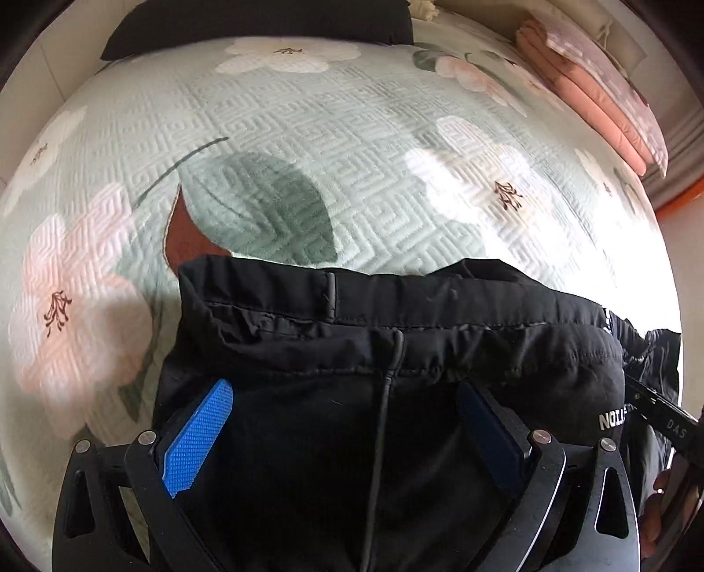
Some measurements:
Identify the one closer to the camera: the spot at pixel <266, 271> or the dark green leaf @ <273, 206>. spot at pixel <266, 271>
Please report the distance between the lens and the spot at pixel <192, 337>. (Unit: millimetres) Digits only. 111
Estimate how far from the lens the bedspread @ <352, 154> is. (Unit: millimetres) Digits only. 191
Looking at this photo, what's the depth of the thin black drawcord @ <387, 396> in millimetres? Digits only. 122
